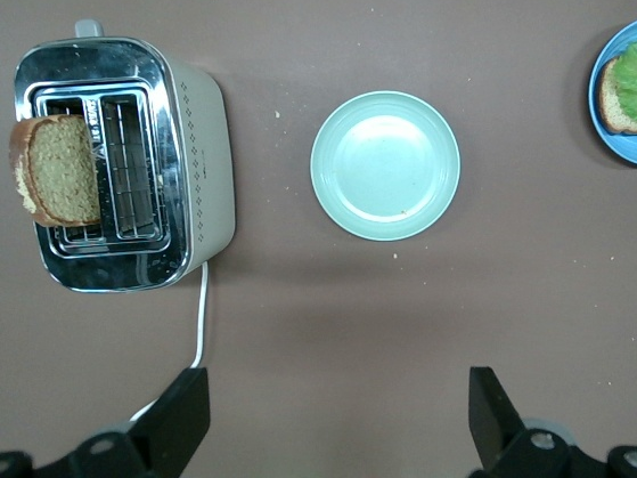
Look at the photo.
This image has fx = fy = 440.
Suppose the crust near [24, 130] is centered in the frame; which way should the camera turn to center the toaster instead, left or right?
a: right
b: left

a

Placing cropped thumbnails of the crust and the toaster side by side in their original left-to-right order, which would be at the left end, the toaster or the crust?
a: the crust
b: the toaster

a

